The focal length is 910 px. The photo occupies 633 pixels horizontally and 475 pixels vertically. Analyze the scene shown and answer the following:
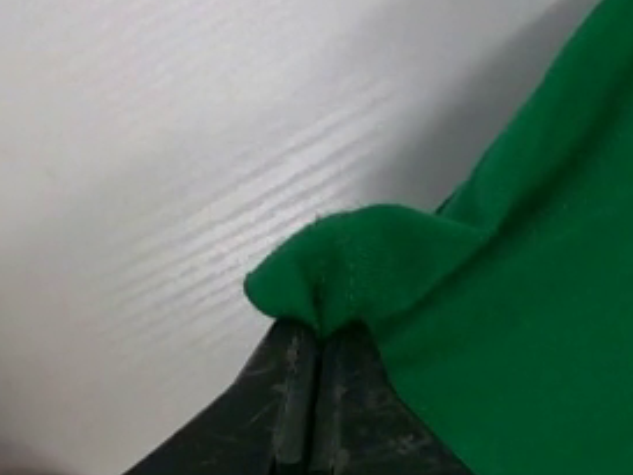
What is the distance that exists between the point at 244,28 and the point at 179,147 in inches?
1.20

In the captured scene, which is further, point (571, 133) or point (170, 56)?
point (170, 56)

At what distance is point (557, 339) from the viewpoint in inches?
7.78

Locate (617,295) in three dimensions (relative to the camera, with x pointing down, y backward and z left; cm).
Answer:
(1.3, -19.4, -6.6)

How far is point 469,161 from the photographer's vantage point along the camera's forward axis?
7.82 inches

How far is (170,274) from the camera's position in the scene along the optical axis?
21.3cm

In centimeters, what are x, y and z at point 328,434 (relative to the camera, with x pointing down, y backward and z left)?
(2.0, -9.3, -0.1)

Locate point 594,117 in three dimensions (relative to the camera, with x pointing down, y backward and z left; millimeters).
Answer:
(-25, -186, -58)

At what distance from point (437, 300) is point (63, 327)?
9.0cm

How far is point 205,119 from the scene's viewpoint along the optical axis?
20.7 cm

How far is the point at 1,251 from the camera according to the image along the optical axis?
21.9 cm

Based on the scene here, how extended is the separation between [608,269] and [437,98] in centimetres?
5.3

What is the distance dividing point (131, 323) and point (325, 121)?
0.218 feet

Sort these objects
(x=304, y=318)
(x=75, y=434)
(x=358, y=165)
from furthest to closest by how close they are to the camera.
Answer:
(x=75, y=434) > (x=358, y=165) > (x=304, y=318)

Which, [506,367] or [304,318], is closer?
[304,318]

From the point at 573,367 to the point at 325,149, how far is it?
0.241ft

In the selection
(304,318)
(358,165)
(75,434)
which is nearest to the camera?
(304,318)

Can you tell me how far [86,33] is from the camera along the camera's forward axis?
0.682 ft

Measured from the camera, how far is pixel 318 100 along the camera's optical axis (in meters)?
0.202

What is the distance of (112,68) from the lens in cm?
20.8

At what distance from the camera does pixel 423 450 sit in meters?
0.087

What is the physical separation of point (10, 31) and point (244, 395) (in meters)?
0.139

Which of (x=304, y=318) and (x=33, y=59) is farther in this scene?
(x=33, y=59)
